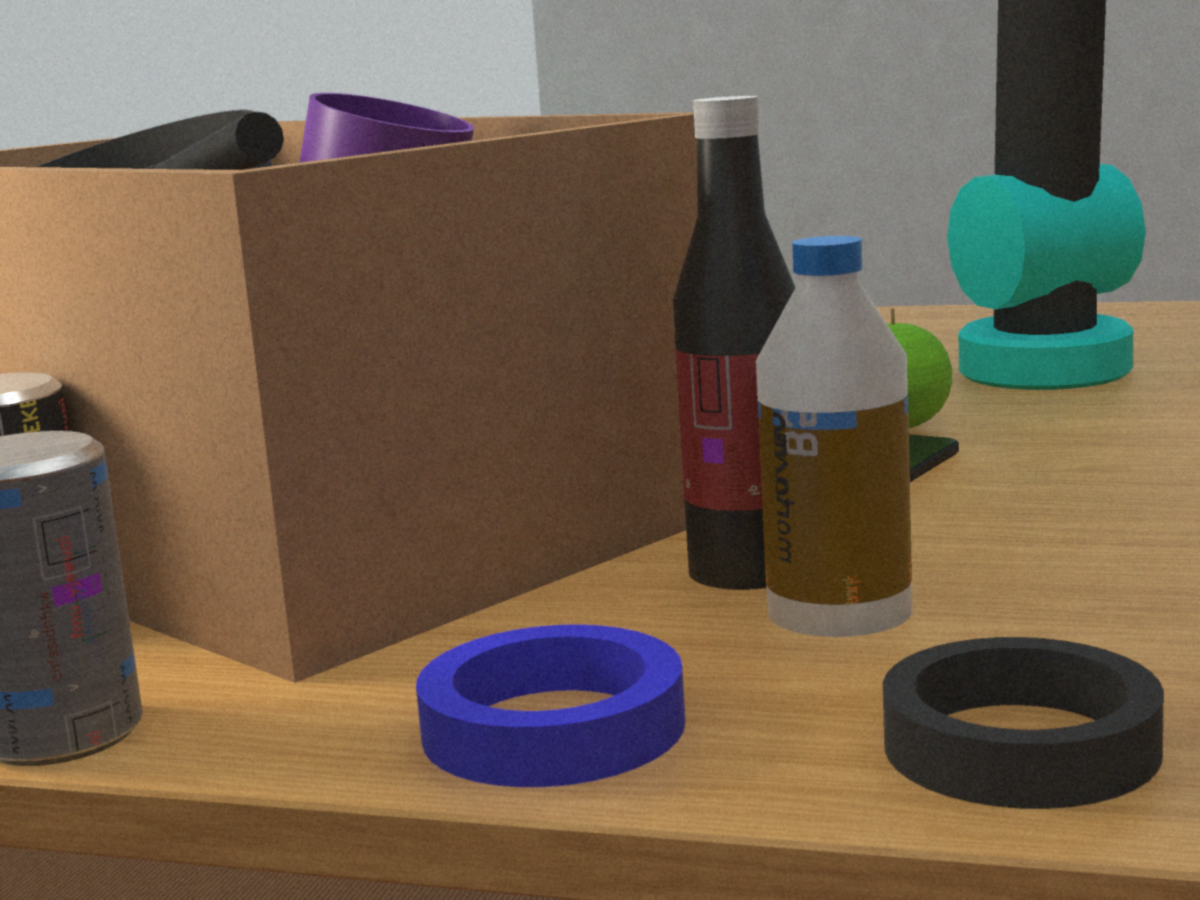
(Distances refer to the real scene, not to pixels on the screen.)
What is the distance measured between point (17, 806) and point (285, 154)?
1.931 ft

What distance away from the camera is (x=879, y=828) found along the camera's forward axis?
0.555 m

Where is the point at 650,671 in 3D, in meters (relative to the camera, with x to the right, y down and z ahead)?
(0.020, 0.086, 0.640)

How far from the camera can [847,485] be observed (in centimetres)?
71.0

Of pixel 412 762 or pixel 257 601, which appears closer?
pixel 412 762

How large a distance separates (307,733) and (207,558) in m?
0.121

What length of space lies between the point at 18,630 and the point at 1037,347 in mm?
751

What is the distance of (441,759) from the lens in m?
0.622

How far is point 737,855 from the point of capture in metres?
0.556

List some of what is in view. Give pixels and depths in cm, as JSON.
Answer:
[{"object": "bottle", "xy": [726, 346], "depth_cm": 76.7}]

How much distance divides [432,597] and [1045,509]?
0.341 metres

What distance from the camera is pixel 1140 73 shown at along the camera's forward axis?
14.334 feet

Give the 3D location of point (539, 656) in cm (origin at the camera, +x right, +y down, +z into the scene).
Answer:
(-2.5, 8.6, 68.6)

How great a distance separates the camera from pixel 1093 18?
1.116 meters

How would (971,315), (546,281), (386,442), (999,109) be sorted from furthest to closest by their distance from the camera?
(971,315) → (999,109) → (546,281) → (386,442)

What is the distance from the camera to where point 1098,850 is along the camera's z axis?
1.741 ft

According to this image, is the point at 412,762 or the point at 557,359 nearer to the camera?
the point at 412,762

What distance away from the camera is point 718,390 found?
77.4 centimetres
